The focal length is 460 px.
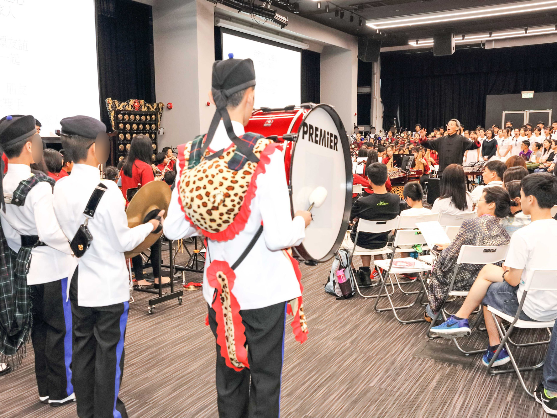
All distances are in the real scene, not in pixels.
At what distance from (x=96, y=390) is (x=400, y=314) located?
2.61 meters

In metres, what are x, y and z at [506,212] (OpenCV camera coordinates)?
(1.60, 0.03, 3.23)

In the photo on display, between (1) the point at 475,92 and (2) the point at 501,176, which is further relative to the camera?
(1) the point at 475,92

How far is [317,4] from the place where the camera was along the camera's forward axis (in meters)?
11.1

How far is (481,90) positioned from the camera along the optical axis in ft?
58.9

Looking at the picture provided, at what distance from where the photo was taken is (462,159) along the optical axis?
7758 millimetres

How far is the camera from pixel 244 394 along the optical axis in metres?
1.71

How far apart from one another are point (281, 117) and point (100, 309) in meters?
1.15

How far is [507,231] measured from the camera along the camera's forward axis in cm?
342

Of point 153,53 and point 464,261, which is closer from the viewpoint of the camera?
point 464,261

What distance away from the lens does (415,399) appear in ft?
8.39

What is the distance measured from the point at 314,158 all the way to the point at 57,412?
198 centimetres

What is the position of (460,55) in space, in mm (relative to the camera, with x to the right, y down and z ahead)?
(7017, -5916, 17680)

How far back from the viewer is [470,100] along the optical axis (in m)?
18.3

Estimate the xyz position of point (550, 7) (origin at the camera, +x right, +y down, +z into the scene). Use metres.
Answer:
(6.15, -4.55, 10.34)

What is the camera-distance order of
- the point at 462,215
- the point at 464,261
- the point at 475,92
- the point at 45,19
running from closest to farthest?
1. the point at 464,261
2. the point at 462,215
3. the point at 45,19
4. the point at 475,92

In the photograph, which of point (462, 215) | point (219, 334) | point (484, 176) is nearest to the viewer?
point (219, 334)

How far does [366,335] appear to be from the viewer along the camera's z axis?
3.46m

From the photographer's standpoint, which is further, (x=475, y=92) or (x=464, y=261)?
(x=475, y=92)

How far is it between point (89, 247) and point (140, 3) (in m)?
8.77

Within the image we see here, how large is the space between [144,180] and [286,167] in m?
3.07

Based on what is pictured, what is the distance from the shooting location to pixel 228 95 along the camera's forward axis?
4.87 feet

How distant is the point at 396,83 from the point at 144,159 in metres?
16.5
